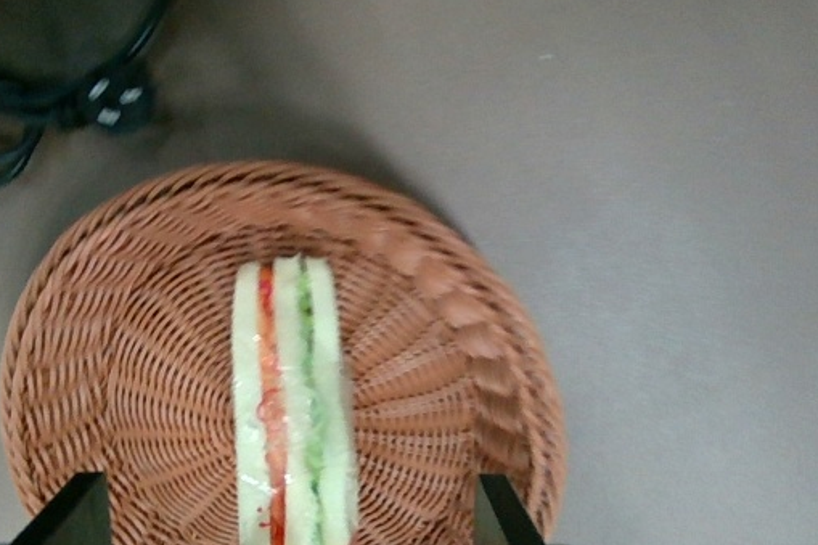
If the camera-carrying gripper advances 0.1 metres, do the fingertips travel past the point even with the round reddish-brown wicker basket at pixel (116, 375)?
Options: No | Yes
Answer:
No
In image coordinates, is the triangular white-bread wedge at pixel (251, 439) located right or left of the round reddish-brown wicker basket at pixel (116, 375)?
Options: left | right
Answer:
right
If we drive the gripper forward 0.05 metres, do the fingertips go past the point where they'd be even with the triangular white-bread wedge?
Options: No | Yes
Answer:
No
